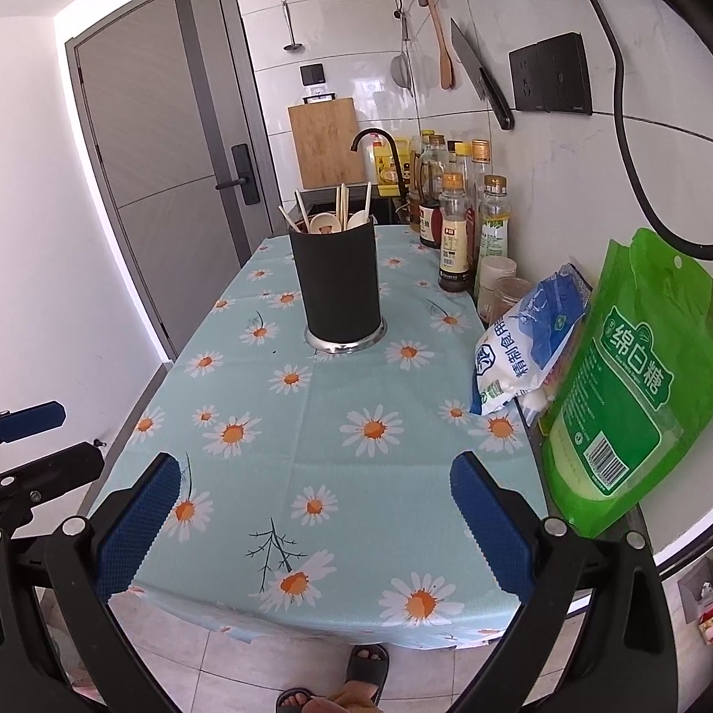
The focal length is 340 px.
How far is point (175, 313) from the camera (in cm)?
179.4
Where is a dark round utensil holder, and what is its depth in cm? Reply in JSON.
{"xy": [337, 266], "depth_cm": 38.5}
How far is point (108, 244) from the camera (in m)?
1.50
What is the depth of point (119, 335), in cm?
164.6
